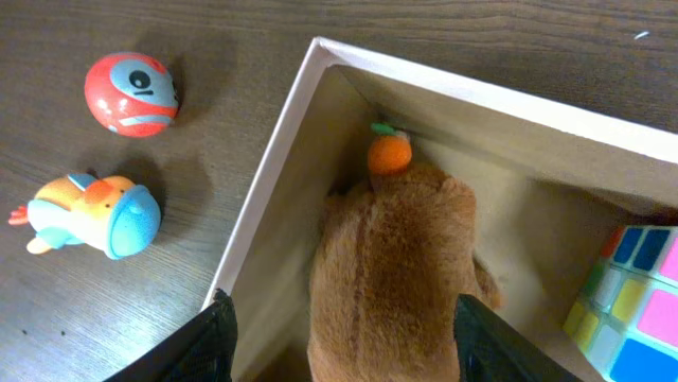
(1) Is the red ball at (130,91) inside 300 mm of the manipulator's finger tips? Return a boolean.
Solution: True
